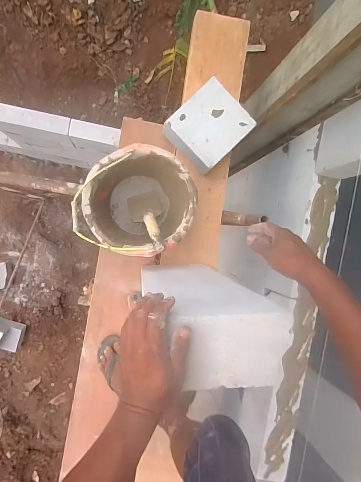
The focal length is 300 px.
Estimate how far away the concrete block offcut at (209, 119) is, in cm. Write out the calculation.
Endpoints: (180, 151), (234, 98)
Physical span: about 23.3 cm
Apparent span = sqrt((234 - 180)^2 + (151 - 98)^2) = 76 px
Distance from the camera = focal length * physical span / apparent span = 300 * 23.3 / 76 = 92.0 cm
